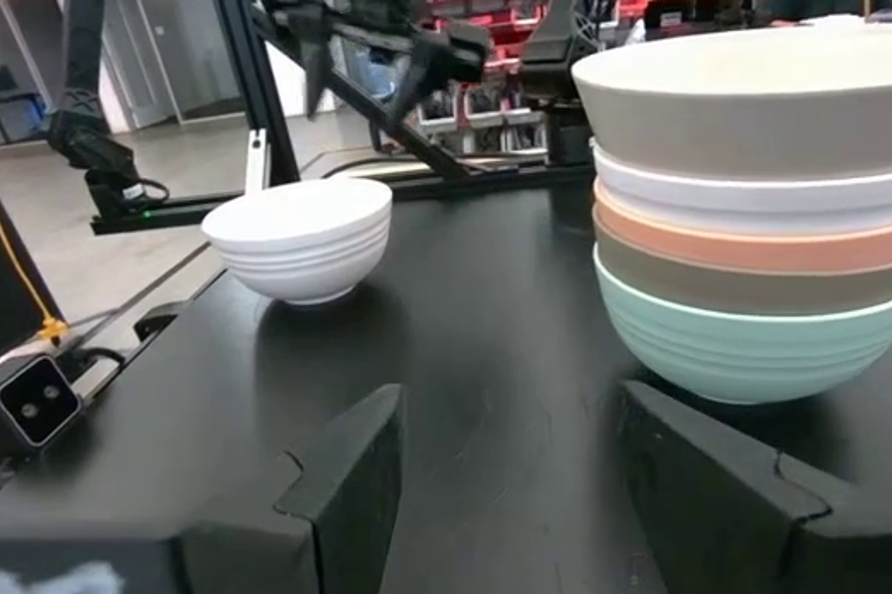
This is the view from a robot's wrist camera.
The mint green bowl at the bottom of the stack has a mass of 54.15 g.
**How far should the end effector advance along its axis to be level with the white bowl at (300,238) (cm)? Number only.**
28.2

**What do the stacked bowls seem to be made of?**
They seem to be made of plastic.

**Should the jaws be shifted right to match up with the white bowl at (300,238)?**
no

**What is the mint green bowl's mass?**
The mint green bowl has a mass of 54.15 g.

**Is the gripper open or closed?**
The gripper is open.

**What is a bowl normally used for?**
Holding food.

